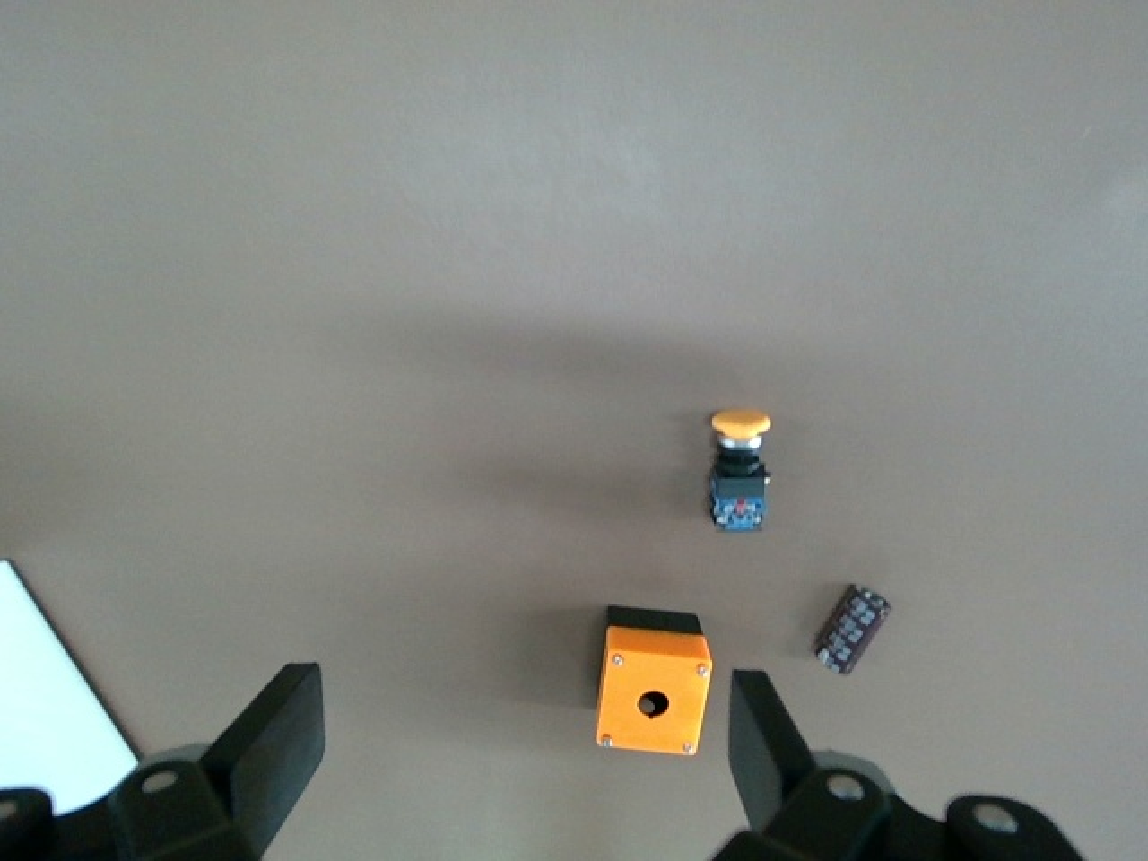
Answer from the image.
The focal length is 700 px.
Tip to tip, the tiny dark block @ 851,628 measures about 0.06 m.
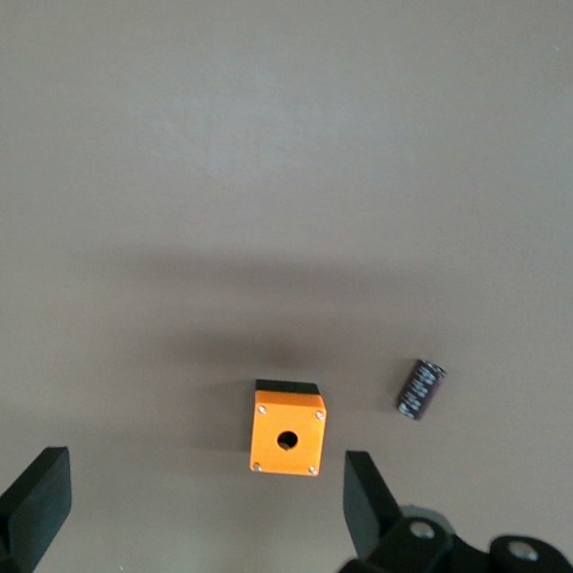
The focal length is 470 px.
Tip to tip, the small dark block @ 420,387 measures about 0.06 m.
